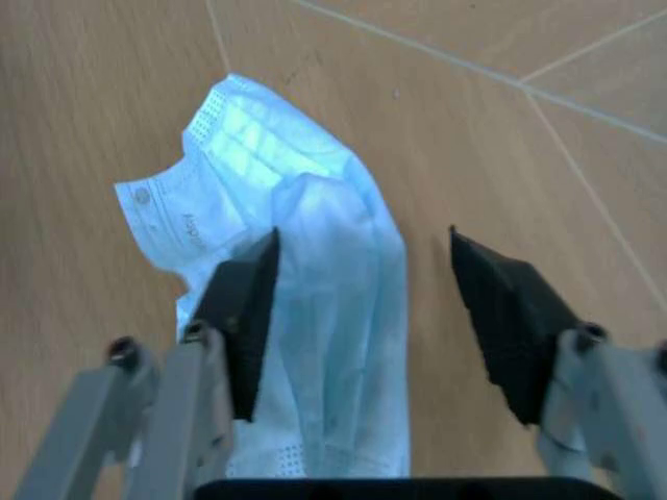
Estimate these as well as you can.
Estimate the distance from the camera to the pale blue face mask @ (302, 313). I need it in inches. A rough figure will do. Number only.
5
camera to point (171, 205) distance pls
I need it in inches. A rough figure will do. Number only.
6
point (142, 74) or point (562, 220) nearer to camera
point (562, 220)
Depth to point (514, 321), please. I need it in inches. A rough figure will do. Number only.
4
Point (242, 292) is less than 7.8 in from camera, true? Answer yes or no.
yes
